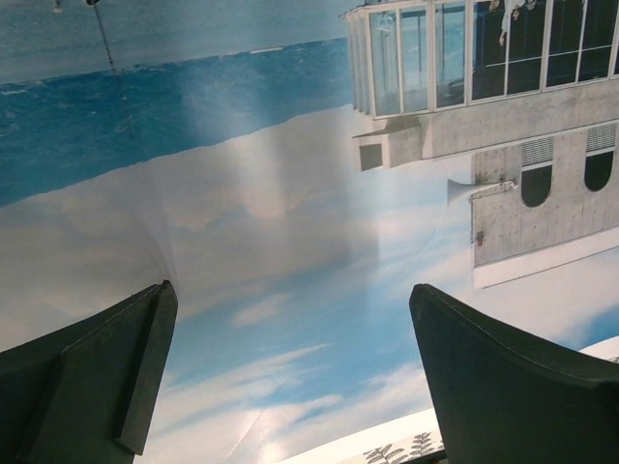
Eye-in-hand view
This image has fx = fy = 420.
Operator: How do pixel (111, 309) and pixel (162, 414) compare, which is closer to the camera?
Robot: Pixel (111, 309).
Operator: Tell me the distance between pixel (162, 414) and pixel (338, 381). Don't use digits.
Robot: Eight centimetres.
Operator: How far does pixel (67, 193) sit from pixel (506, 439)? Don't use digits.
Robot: Fourteen centimetres.
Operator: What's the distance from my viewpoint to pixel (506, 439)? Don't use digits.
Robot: Eight centimetres.
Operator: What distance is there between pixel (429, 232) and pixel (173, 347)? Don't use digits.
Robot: Twelve centimetres.
